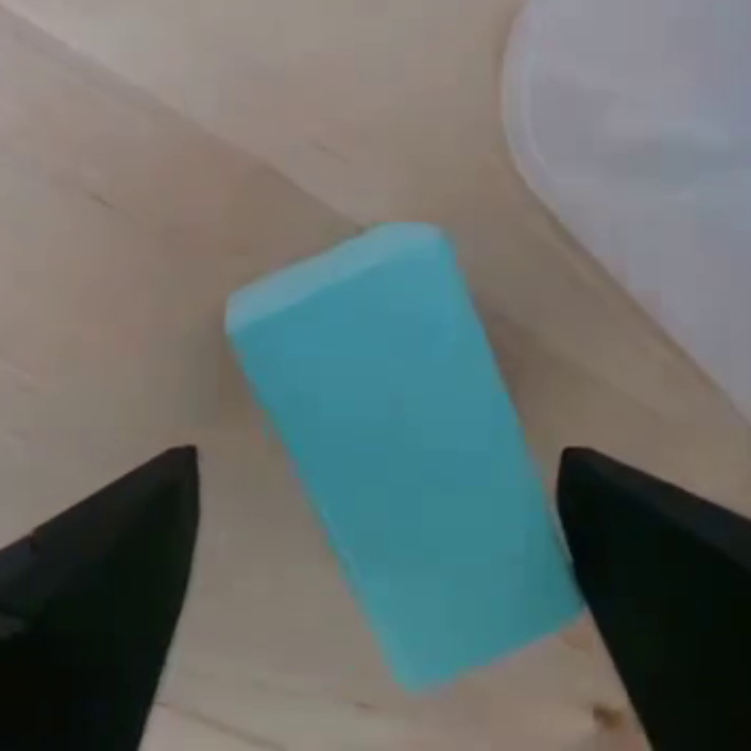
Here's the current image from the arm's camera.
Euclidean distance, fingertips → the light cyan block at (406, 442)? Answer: 1.7 centimetres
